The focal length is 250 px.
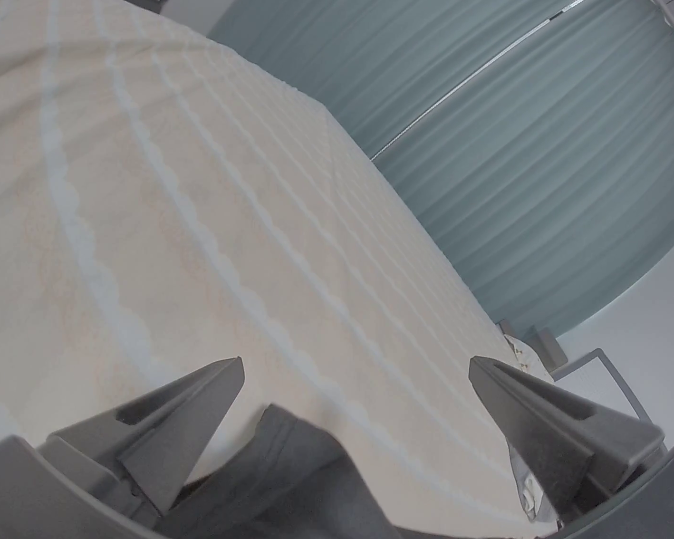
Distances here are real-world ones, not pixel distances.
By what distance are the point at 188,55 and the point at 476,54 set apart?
4.525 feet

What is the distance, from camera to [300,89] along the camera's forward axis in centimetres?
123.1

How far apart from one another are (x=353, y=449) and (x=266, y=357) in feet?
0.292

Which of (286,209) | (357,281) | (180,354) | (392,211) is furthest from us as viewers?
(392,211)

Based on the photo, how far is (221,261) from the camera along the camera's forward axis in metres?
0.164

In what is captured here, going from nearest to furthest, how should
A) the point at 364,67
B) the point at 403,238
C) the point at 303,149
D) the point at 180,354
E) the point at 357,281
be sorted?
the point at 180,354
the point at 357,281
the point at 303,149
the point at 403,238
the point at 364,67

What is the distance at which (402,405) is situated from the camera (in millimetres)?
221

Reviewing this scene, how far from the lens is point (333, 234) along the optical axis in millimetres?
314

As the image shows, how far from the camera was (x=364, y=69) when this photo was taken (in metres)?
1.085

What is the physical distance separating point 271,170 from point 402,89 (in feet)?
4.010

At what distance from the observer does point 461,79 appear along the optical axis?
3.148 feet

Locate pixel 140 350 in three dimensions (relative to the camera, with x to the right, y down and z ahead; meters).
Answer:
(-0.093, 0.040, 0.098)

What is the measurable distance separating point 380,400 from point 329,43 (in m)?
1.657

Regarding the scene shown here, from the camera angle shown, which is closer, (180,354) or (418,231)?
(180,354)

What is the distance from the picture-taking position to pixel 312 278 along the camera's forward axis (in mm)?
232

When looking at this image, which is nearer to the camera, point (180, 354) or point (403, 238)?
point (180, 354)

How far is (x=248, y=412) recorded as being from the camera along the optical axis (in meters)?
0.123

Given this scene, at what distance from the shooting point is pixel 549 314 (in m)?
1.255

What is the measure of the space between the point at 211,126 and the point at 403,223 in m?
0.601

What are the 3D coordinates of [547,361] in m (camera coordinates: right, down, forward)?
(1.272, 0.604, 1.174)

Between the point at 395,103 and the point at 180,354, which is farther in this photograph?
the point at 395,103

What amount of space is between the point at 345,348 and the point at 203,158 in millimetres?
214

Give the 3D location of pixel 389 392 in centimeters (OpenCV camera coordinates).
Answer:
(4.8, 11.7, 21.9)
